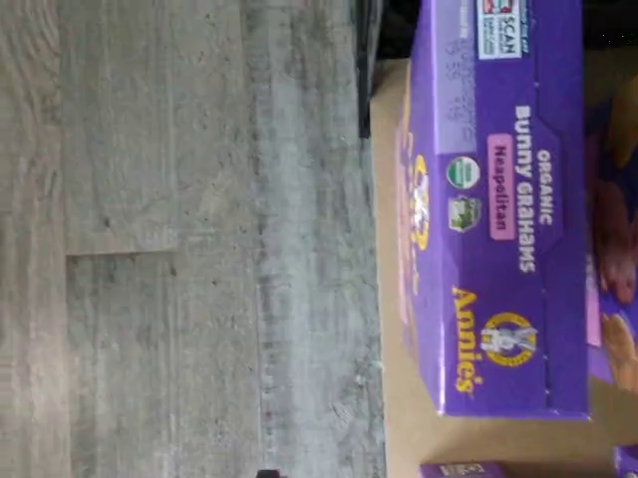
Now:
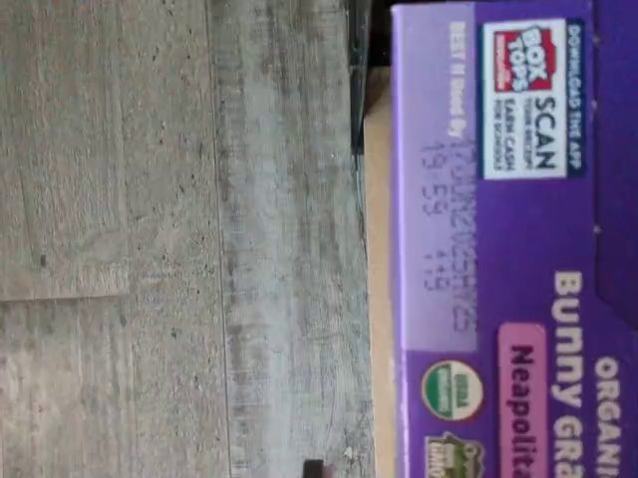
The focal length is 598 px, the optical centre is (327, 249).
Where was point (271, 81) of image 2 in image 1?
[293, 79]
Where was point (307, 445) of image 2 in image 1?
[324, 373]
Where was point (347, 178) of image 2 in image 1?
[355, 156]
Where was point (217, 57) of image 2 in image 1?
[251, 59]
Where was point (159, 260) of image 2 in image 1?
[202, 222]
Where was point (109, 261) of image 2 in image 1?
[161, 223]
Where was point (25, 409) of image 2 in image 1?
[89, 346]
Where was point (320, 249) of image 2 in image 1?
[334, 213]
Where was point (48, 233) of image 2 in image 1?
[111, 200]
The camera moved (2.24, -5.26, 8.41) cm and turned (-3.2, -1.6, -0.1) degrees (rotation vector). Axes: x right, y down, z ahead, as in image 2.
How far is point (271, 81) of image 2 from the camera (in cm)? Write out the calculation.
Same point in image 1: (293, 79)
Lens distortion: small
Without the rotation = (293, 79) rotated by (3.2, 1.6, 0.1) degrees = (310, 42)
Shift in x = 310 - 271 = 39 px
Pixels from centre = 310 - 327 = -17 px
Depth = (focal length * move right - pixels from centre * move ahead) / shift = (598 * 2.24 - (-17) * 8.41) / 39 = (1339.52 - (-142.97)) / 39 = 1482.49 / 39 = 38.0 cm
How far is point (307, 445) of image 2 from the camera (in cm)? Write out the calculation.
Same point in image 1: (324, 373)
Lens distortion: small
Without the rotation = (324, 373) rotated by (3.2, 1.6, 0.1) degrees = (340, 339)
Shift in y = 339 - 445 = -106 px
Pixels from centre = 339 - 249 = 90 px
Depth = (focal length * move down - pixels from centre * move ahead) / shift = (598 * (-5.26) - 90 * 8.41) / (-106) = (-3145.48 - 756.9) / (-106) = -3902.38 / (-106) = 36.8 cm
